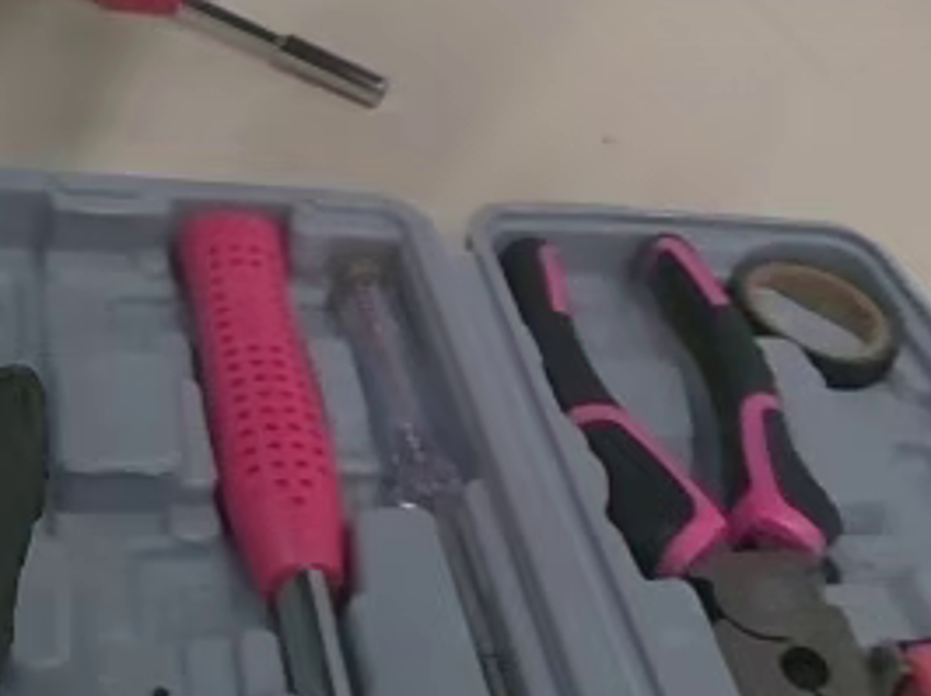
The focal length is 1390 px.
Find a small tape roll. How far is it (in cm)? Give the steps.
Position in the image: (778, 292)
Edges: (756, 265), (887, 369)
Span in pixels = sqrt((887 - 756)^2 + (369 - 265)^2) = 167 px
Physical span ≈ 4.2 cm
Depth = focal length * physical span / span in pixels = 1390 * 4.2 / 167 = 35.0 cm
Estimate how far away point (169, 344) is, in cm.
28.0
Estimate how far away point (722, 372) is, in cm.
30.6
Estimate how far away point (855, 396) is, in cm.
32.6
